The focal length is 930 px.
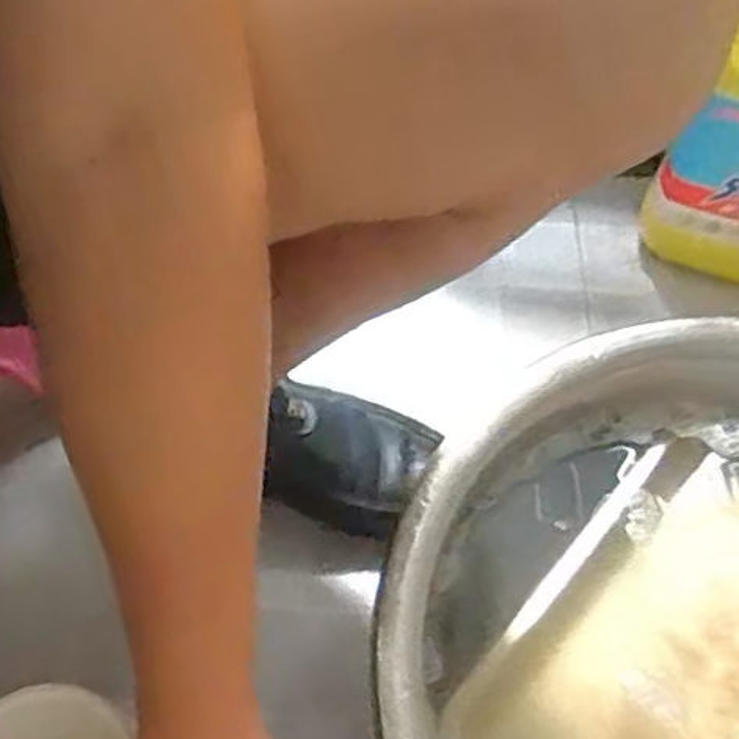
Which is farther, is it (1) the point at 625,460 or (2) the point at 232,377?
(1) the point at 625,460

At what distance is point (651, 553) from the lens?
59.7cm

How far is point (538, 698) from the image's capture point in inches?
21.99

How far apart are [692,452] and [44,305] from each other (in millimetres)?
459

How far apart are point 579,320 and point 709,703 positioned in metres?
0.351

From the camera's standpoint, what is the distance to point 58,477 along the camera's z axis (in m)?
0.659

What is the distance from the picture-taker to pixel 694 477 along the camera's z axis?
2.060 feet

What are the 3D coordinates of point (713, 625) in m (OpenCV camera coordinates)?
(0.208, 0.158, 0.584)

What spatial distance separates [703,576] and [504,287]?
0.319 meters

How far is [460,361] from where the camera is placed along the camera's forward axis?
2.644 feet

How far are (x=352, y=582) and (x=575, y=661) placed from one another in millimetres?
158

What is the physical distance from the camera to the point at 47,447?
0.664 m

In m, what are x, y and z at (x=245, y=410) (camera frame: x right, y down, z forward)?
(-0.047, 0.016, 0.345)

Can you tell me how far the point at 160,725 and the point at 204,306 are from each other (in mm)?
166

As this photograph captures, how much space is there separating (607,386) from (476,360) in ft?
0.526

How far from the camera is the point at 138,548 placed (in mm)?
352

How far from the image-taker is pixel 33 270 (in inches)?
12.98

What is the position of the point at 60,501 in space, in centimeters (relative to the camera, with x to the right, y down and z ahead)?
(-22.5, 9.6, 65.5)

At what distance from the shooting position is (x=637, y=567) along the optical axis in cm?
59.0
